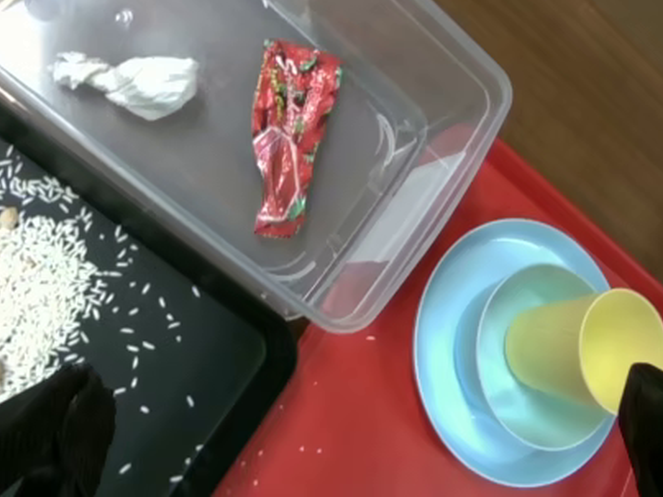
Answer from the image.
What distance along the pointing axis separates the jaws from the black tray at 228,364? 17.3 centimeters or so.
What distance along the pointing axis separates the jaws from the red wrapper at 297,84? 28.9 centimeters or so.
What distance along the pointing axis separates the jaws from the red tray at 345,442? 16.4 centimeters or so.
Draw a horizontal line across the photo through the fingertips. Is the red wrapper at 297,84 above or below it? The red wrapper at 297,84 appears above the fingertips in the photo.
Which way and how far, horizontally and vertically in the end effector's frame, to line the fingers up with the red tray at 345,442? The gripper should go 1.3 centimeters left and 21.2 centimeters down.
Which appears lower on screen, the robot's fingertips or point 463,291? The robot's fingertips are lower in the image.
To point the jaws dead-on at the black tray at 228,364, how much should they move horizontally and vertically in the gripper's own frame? You'd move 8.2 centimeters left and 15.6 centimeters down.
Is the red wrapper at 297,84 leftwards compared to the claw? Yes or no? Yes.
